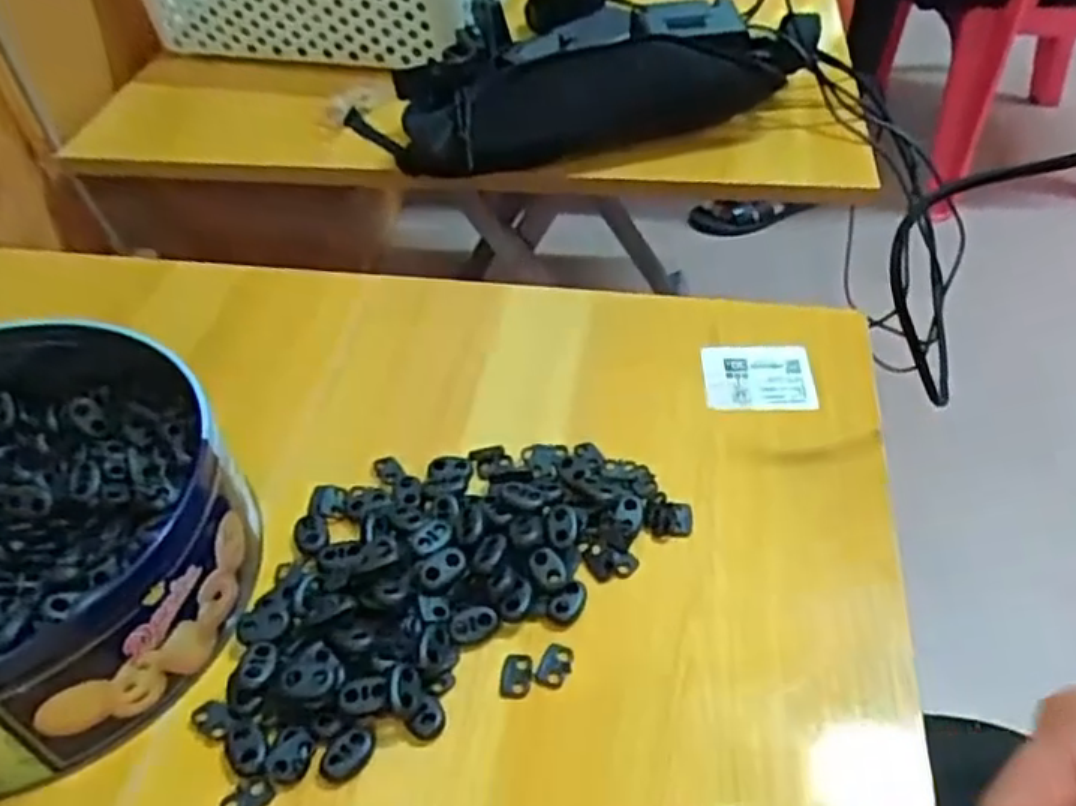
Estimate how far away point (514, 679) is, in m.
0.35
